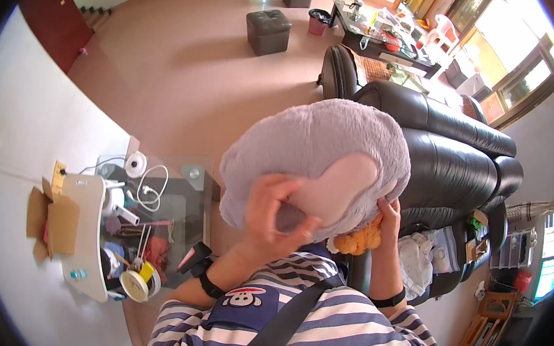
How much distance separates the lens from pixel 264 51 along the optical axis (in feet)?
5.394

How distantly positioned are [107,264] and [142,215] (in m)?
0.382

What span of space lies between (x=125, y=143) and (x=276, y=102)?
1307mm

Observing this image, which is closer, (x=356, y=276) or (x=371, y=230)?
(x=371, y=230)

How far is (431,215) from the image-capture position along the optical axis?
0.873m

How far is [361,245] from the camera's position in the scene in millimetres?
335

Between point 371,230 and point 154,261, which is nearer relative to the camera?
point 371,230

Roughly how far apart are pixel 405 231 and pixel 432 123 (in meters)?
0.580

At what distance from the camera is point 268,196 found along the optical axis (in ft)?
0.783

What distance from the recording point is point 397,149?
255mm

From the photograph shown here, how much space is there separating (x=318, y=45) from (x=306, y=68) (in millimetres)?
430

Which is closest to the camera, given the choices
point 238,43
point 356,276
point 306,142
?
point 306,142

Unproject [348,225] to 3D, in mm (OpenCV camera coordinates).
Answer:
(119, 88, 307)

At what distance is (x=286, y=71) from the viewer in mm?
1762

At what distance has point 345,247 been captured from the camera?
333 mm

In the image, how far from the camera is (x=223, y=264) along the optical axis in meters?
0.287

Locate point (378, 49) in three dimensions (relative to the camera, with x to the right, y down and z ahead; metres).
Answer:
(1.136, -1.355, 1.691)

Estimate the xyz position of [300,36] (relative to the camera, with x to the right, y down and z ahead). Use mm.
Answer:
(264, -1498, 1814)

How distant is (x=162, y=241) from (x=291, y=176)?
0.988m

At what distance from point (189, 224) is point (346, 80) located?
2.036 meters

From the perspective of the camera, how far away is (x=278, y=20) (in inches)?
55.14

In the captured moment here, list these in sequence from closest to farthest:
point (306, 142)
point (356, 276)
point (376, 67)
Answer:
point (306, 142) → point (356, 276) → point (376, 67)
